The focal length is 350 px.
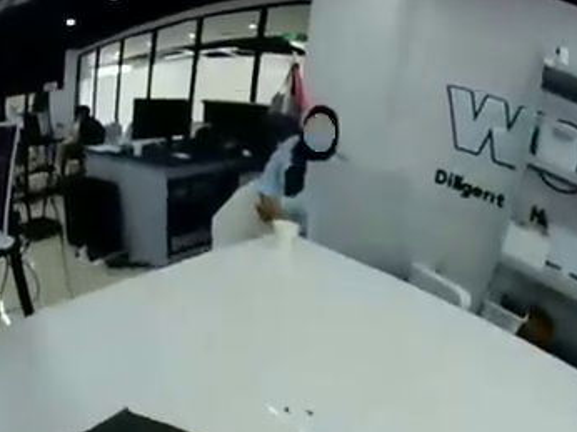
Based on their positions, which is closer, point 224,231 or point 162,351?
point 162,351

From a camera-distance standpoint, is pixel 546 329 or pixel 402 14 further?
pixel 402 14

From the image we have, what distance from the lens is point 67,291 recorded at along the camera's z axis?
1889mm

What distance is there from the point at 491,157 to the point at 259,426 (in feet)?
7.796

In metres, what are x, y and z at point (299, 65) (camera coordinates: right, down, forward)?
(0.101, -1.139, 2.494)

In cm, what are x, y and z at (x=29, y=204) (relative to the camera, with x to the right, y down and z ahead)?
(-268.0, -27.6, 300.1)

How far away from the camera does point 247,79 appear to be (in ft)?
12.455

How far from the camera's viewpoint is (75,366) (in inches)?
17.49

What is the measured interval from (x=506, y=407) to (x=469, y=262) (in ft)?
6.580

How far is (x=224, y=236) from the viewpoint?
188.5 cm

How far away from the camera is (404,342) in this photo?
0.660 m

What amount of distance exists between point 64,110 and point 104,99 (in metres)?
0.726

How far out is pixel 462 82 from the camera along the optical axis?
86.20 inches

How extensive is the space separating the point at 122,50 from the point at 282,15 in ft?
10.231

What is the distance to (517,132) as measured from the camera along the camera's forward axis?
6.608 ft

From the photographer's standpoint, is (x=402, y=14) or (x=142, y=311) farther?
(x=402, y=14)

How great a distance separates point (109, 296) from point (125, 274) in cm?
174.1

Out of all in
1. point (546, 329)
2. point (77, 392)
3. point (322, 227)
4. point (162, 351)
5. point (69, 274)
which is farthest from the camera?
point (69, 274)

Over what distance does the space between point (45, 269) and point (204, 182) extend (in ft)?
4.339

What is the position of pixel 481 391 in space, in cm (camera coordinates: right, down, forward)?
(37.8, 30.6, 54.0)

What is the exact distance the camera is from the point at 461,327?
759 mm

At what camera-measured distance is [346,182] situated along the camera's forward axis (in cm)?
124.9

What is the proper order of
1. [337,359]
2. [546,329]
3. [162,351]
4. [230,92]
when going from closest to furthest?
[162,351] < [337,359] < [546,329] < [230,92]
